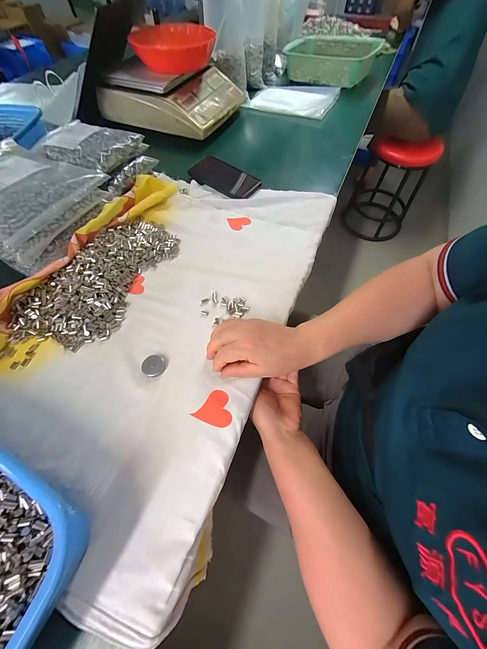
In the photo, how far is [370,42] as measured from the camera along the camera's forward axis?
2.609ft

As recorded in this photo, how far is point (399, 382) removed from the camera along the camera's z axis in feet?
0.81

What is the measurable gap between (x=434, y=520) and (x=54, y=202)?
55.8cm

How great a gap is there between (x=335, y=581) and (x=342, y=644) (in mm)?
40

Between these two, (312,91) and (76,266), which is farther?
(312,91)

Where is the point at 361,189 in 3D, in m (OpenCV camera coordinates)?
(0.793, -0.906, 1.617)

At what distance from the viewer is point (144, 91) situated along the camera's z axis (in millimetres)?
577

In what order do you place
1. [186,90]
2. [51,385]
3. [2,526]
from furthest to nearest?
1. [186,90]
2. [51,385]
3. [2,526]

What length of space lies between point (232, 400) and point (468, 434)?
0.717 ft

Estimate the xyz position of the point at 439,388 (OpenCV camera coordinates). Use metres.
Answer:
(0.164, 0.054, 0.199)

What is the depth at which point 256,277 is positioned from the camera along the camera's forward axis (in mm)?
406

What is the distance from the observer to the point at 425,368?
22.0 centimetres

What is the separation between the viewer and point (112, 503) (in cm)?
24.8

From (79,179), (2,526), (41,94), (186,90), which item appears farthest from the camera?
(41,94)

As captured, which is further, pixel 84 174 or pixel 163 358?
pixel 84 174

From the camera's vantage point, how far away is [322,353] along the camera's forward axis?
0.29 meters

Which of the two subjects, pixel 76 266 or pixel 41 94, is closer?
pixel 76 266

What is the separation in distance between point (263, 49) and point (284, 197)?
691mm

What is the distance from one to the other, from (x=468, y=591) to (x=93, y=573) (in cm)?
28.6

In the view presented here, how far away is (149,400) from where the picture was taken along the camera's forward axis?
0.30 m

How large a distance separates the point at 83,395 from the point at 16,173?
1.163ft

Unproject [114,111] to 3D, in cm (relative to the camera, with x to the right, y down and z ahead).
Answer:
(-33.7, -55.8, 63.9)

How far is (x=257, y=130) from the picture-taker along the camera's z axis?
770mm
